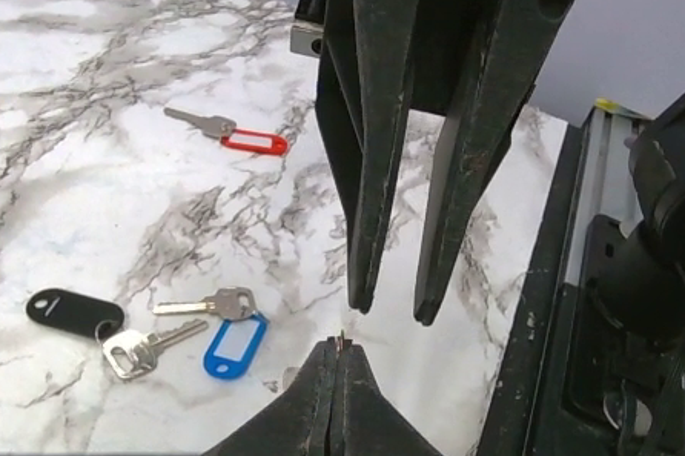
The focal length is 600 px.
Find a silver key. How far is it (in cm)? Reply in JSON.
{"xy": [232, 304], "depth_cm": 32.9}
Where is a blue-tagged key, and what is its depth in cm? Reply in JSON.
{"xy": [229, 355], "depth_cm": 30.6}
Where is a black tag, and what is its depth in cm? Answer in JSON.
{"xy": [62, 309], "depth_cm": 29.8}
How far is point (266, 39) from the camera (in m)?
0.55
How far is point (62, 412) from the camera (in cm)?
26.7
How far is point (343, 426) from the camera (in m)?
0.09
